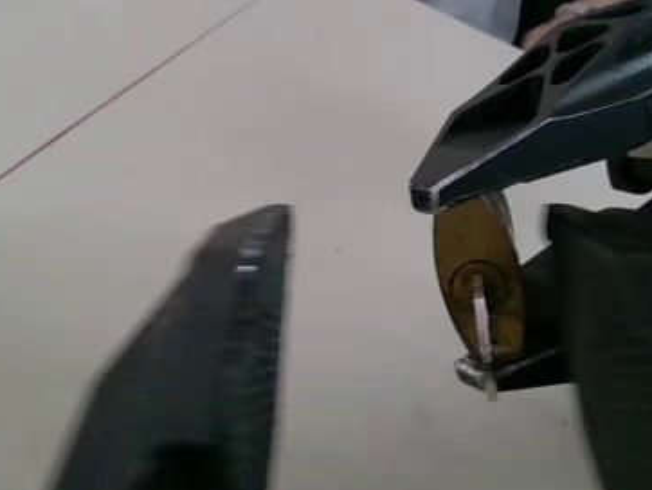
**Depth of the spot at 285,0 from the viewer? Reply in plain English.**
From where the picture was taken, the spot at 285,0 is about 54.3 centimeters away.

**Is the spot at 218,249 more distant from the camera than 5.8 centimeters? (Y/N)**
Y

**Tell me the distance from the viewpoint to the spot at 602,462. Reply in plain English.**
The spot at 602,462 appears at a camera distance of 8.9 centimeters.

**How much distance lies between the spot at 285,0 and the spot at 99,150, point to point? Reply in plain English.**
The direct distance between the spot at 285,0 and the spot at 99,150 works out to 28.5 centimeters.

